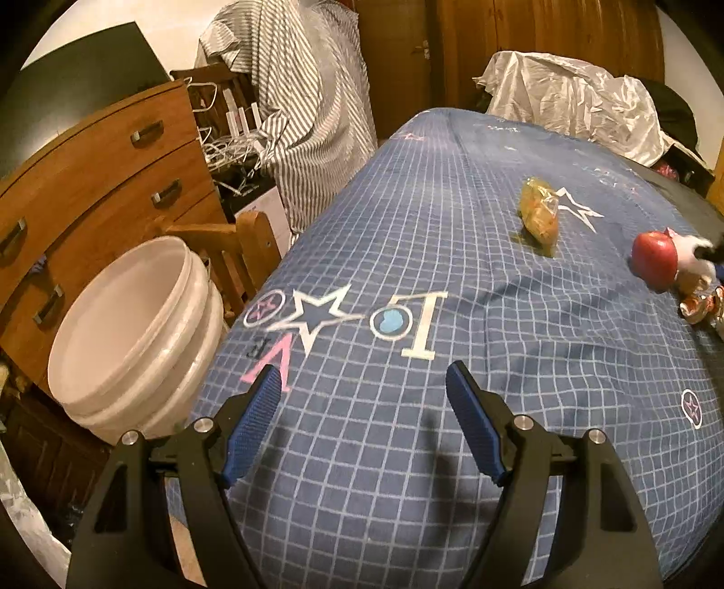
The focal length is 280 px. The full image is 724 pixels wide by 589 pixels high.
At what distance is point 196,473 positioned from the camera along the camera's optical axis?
0.05 metres

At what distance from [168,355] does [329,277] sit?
0.15 m

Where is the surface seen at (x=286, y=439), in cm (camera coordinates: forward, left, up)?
(13.3, 4.3, -7.6)

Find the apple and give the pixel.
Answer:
(656, 258)

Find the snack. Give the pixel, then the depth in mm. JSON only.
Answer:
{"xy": [539, 218], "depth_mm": 238}

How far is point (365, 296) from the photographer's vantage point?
0.680ft

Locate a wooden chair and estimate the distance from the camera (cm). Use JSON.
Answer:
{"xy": [235, 245], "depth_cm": 30.4}

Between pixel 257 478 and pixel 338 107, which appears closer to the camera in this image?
pixel 257 478

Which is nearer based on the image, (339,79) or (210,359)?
(210,359)

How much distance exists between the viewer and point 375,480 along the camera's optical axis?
0.382 ft

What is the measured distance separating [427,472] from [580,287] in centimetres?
21.1

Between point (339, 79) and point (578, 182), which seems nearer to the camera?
point (578, 182)

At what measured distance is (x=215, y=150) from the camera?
0.86 m

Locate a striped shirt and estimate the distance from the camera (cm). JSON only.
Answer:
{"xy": [308, 100], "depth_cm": 97.3}

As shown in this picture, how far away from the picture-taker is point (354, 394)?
0.15 m

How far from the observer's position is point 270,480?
0.12m

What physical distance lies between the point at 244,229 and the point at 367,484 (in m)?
0.27

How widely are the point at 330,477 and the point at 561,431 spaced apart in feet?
0.44

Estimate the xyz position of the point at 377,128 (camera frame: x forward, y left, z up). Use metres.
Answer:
(2.229, -0.113, 1.598)

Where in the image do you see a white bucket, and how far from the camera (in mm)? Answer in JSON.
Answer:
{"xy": [195, 272], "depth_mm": 233}

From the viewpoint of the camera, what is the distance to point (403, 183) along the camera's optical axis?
0.37m

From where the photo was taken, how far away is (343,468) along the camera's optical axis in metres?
0.12
